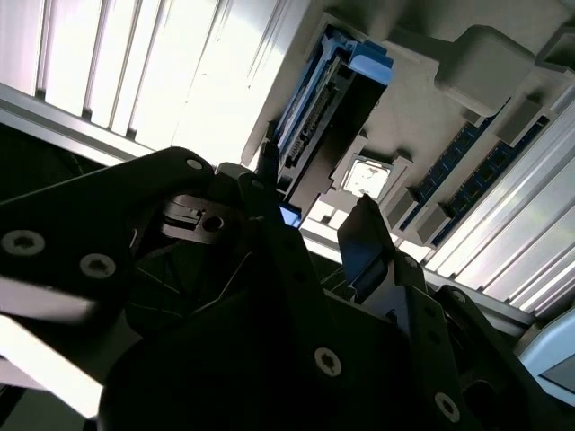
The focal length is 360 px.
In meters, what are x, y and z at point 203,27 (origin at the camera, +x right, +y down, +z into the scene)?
(-0.064, -0.143, 0.270)

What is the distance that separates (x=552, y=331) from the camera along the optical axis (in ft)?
1.258

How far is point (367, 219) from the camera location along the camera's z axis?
142 millimetres

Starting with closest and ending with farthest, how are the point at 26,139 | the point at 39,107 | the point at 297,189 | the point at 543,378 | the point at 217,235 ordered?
the point at 217,235, the point at 297,189, the point at 39,107, the point at 543,378, the point at 26,139

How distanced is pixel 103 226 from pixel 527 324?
495 millimetres

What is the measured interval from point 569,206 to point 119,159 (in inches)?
16.91

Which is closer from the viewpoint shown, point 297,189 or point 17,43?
point 297,189

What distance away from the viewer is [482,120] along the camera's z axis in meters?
0.270

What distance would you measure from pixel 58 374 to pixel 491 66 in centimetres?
17.3

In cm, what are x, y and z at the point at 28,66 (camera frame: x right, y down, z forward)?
(-21.2, -12.1, 28.9)

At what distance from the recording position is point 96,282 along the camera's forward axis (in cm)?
6.2

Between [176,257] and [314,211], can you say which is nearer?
[314,211]

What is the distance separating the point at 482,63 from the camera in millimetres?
143

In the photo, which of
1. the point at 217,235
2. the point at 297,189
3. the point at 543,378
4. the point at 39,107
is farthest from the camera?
the point at 543,378

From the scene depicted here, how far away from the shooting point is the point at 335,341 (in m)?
0.069

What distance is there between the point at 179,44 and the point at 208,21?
0.030 m

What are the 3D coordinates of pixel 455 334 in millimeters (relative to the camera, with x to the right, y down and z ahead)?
(52, 37, 108)

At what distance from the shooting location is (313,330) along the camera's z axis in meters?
0.069

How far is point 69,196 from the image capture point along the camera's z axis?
75mm

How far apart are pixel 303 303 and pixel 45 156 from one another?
1.432 meters

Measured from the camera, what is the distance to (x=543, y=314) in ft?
1.351

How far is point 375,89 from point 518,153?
0.663 ft

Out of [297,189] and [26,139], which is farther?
[26,139]
